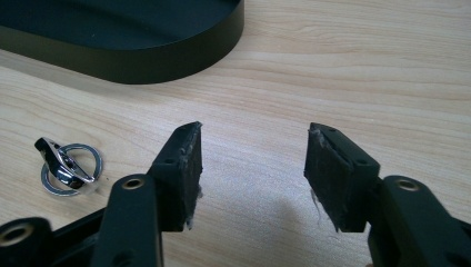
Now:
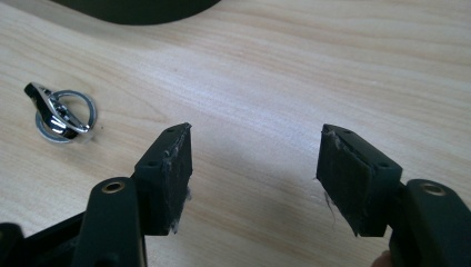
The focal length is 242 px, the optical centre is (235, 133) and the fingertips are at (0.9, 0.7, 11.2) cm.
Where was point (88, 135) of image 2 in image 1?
[94, 185]
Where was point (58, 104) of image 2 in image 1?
[66, 156]
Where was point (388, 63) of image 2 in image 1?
[381, 103]
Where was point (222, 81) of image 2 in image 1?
[225, 128]
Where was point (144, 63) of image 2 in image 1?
[151, 116]
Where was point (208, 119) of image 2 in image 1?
[214, 165]
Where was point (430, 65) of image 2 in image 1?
[421, 101]
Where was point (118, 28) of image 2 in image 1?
[127, 87]
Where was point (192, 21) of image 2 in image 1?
[195, 78]
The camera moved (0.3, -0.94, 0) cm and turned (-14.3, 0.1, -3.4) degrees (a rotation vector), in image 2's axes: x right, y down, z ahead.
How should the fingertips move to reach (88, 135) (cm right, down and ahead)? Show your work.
Same point in image 1: (94, 185)
Lens distortion: small
With the camera's turn undone = (94, 185) rotated by (14.3, -0.1, 3.4) degrees = (95, 116)
Parallax in y = 116 - 135 = -19 px
Pixels from centre = 116 - 133 = -17 px
Depth = (focal length * move down - pixels from centre * move ahead) / parallax = (242 * (-0.94) - (-17) * 0) / (-19) = (-227.48 - 0) / (-19) = -227.48 / (-19) = 12.0 cm
Right of the camera = (x - centre x) * depth / focal length = (88 - 235) * 12.0 / 242 = -7.3 cm
Down from the camera = (y - centre y) * depth / focal length = (135 - 133) * 12.0 / 242 = 0.1 cm
From the fingertips = (right, down, depth) - fingertips = (-7.3, 0.1, 12.0) - (0.9, 0.7, 11.2) = (-8.2, -0.6, 0.8) cm
Between the fingers? no
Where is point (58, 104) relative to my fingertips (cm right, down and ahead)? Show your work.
Same point in image 1: (66, 156)
Lens distortion: small
With the camera's turn undone = (66, 156) rotated by (14.3, -0.1, 3.4) degrees = (64, 85)
Parallax in y = 85 - 104 = -19 px
Pixels from centre = 85 - 133 = -48 px
Depth = (focal length * move down - pixels from centre * move ahead) / parallax = (242 * (-0.94) - (-48) * 0) / (-19) = (-227.48 - 0) / (-19) = -227.48 / (-19) = 12.0 cm
Right of the camera = (x - centre x) * depth / focal length = (58 - 235) * 12.0 / 242 = -8.8 cm
Down from the camera = (y - centre y) * depth / focal length = (104 - 133) * 12.0 / 242 = -1.4 cm
From the fingertips = (right, down, depth) - fingertips = (-8.8, -1.4, 12.0) - (0.9, 0.7, 11.2) = (-9.7, -2.1, 0.8) cm
Between the fingers? no
